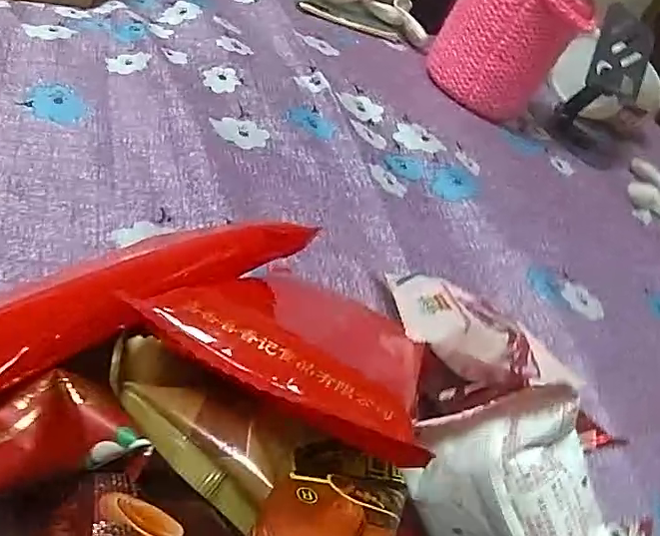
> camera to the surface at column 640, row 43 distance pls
roughly 44.0 cm
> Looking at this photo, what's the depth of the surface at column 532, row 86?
roughly 39.6 cm
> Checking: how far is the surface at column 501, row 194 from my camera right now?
roughly 32.7 cm
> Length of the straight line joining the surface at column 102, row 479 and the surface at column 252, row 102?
roughly 20.9 cm
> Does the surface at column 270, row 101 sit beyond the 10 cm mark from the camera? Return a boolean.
true
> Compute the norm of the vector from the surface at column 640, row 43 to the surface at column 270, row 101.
roughly 34.2 cm
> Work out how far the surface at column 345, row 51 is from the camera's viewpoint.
roughly 38.0 cm
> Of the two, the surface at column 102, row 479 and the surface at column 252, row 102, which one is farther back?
the surface at column 252, row 102
